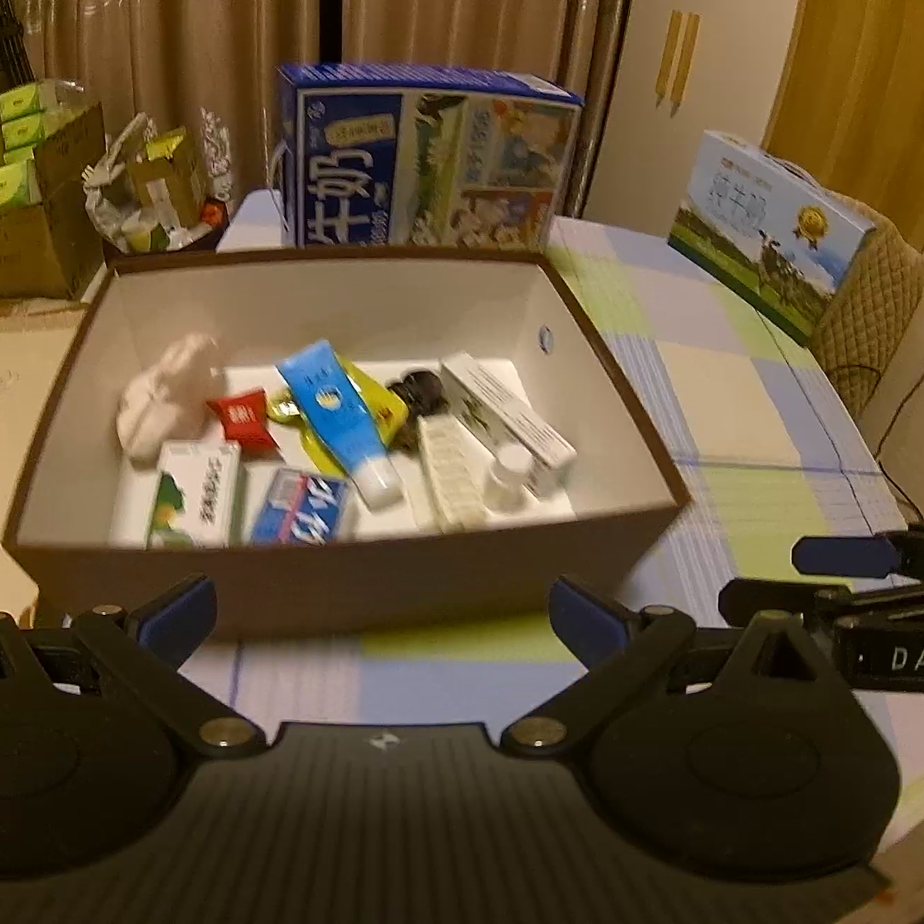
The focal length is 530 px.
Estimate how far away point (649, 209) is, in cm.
105.2
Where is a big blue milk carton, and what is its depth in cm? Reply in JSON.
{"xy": [426, 155], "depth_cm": 42.5}
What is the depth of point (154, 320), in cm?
39.1
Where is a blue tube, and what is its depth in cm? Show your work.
Position in the image: (323, 392)
Endpoints: (322, 441), (369, 413)
Apparent size = sqrt((369 - 322)**2 + (441 - 413)**2) = 55 px
Actual size ~ 4.0 cm
Distance = focal length * actual size / apparent size = 530 * 4.0 / 55 = 38.5 cm
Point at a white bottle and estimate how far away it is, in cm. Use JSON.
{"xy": [505, 482], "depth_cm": 34.9}
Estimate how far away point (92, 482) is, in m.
0.312
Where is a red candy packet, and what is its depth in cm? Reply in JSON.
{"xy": [240, 412], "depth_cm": 38.0}
